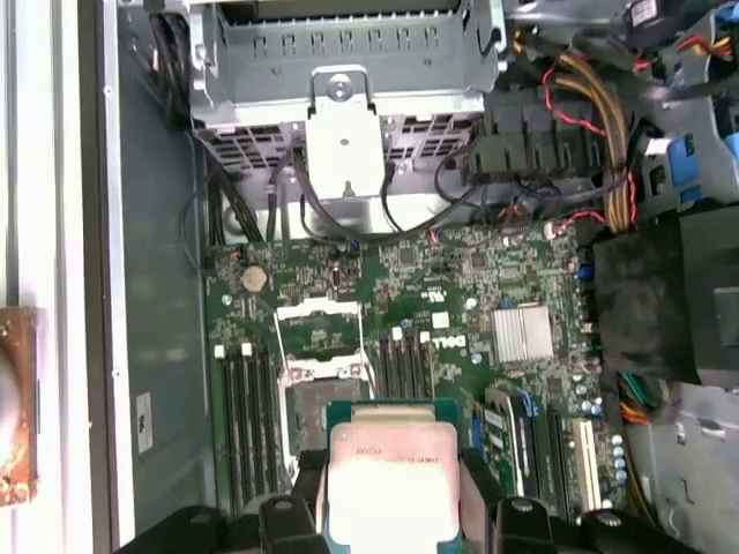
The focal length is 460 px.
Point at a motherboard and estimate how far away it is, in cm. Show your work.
Pixel: (468, 316)
Edges: (212, 391), (599, 369)
Size in pixels = sqrt((599 - 212)^2 + (391 - 369)^2) = 388 px
True size: about 30.6 cm
Depth = focal length * true size / size in pixels = 460 * 30.6 / 388 = 36.3 cm
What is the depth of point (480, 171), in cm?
30.5
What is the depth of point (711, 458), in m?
0.288
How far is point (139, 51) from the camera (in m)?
0.274
